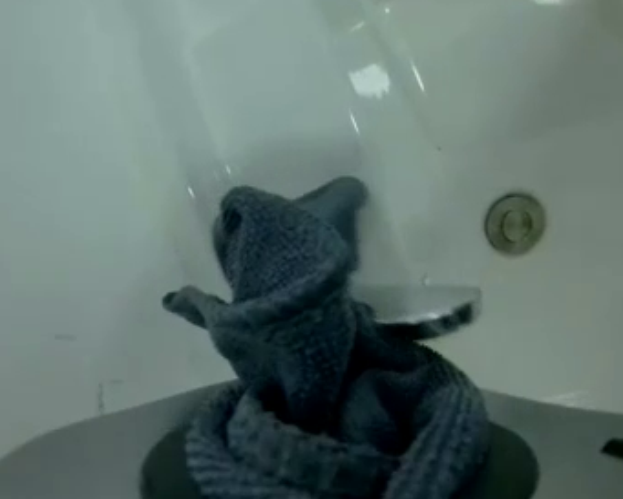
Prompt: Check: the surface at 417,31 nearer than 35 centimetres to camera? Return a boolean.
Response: true

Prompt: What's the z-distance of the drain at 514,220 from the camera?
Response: Relative to the camera, the drain at 514,220 sits at a depth of 24.7 centimetres.

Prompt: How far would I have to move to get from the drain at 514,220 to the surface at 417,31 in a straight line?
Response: The Euclidean distance from the drain at 514,220 to the surface at 417,31 measures 21.3 centimetres.

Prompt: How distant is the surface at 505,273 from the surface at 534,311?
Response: In the real scene, the surface at 534,311 and the surface at 505,273 are separated by 6.6 centimetres, point to point.

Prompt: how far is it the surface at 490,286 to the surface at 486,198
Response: Measured point to point, the surface at 490,286 and the surface at 486,198 are 9.8 centimetres apart.

